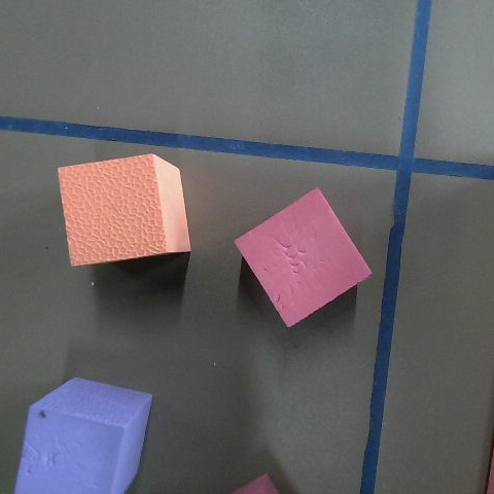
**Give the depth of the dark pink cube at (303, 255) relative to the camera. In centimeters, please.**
Its depth is about 28.3 cm.

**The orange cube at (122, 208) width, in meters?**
Roughly 0.079 m.

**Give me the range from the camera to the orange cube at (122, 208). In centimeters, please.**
It's roughly 28.5 cm from the lens.

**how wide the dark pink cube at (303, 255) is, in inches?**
Looks like 2.3 in.

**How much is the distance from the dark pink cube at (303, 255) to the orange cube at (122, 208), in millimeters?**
approx 111 mm

